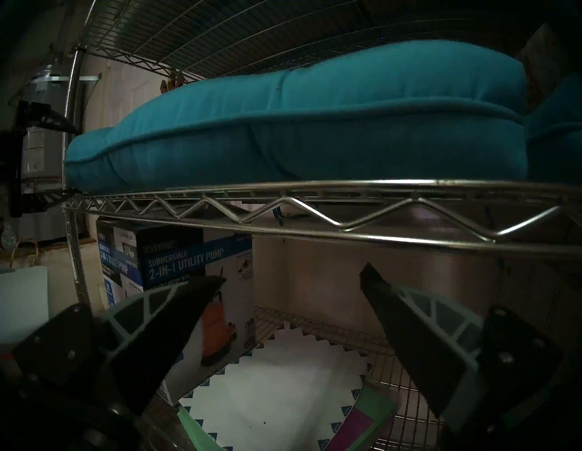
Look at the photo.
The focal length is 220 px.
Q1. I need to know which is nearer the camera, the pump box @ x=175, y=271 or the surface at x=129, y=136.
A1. the surface at x=129, y=136

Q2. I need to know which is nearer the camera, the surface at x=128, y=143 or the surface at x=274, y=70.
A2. the surface at x=128, y=143

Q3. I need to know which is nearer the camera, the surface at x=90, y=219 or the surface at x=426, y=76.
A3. the surface at x=426, y=76

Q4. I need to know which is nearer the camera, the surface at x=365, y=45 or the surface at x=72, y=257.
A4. the surface at x=72, y=257

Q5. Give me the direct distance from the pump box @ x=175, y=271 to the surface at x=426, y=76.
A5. about 14.7 inches

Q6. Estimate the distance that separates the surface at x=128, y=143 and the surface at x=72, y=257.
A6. about 16.4 inches

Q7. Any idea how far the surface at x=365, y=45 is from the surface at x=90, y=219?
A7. about 85.8 inches

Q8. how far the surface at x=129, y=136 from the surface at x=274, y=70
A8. about 23.2 inches

